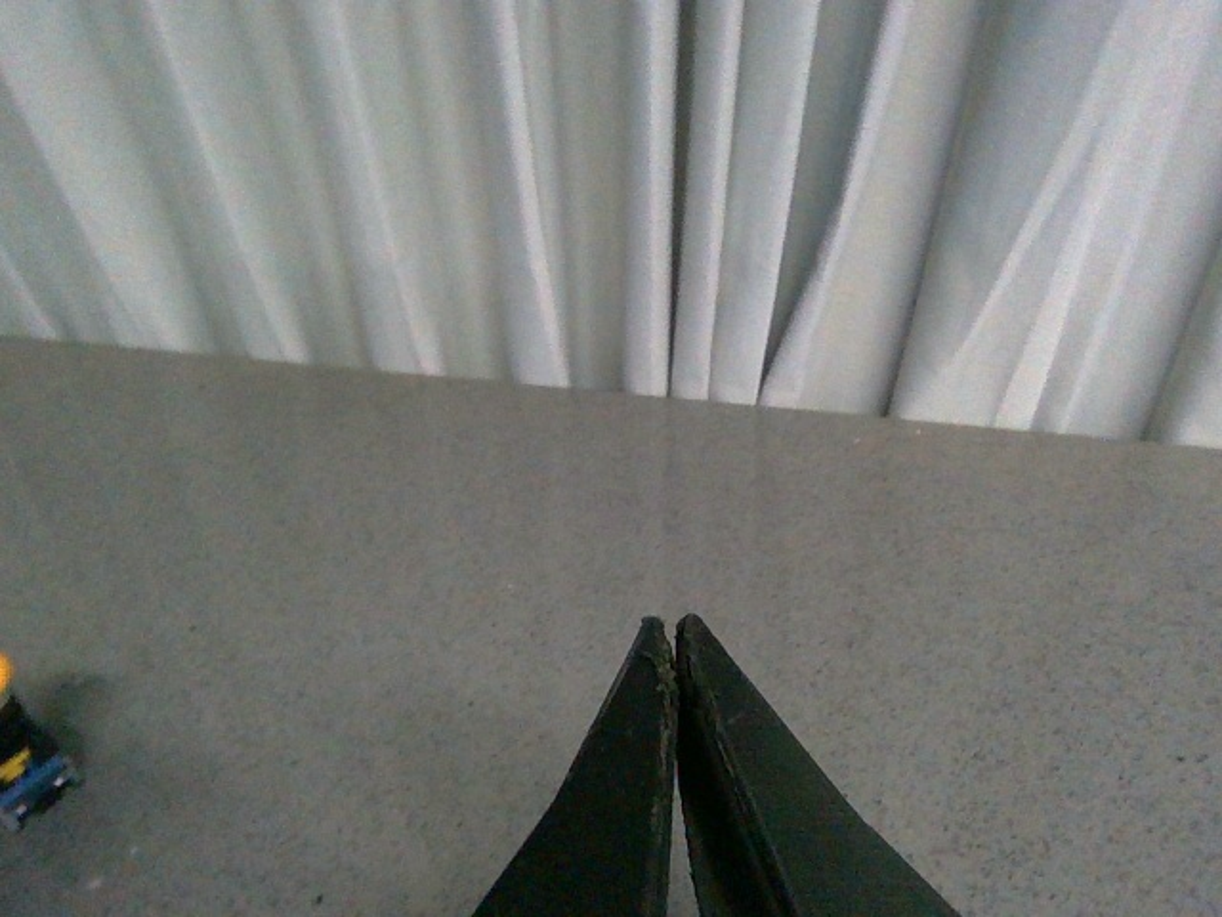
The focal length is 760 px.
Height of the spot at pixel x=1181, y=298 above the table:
11.0 cm
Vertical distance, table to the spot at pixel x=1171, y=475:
0.0 cm
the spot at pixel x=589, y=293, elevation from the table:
7.6 cm
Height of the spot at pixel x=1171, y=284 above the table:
12.0 cm
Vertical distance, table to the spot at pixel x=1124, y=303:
10.7 cm
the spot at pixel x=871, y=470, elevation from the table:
0.0 cm
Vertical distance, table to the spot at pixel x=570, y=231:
12.8 cm
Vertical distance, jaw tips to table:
23.1 cm
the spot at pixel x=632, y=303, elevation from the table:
7.9 cm
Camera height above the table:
30.5 cm
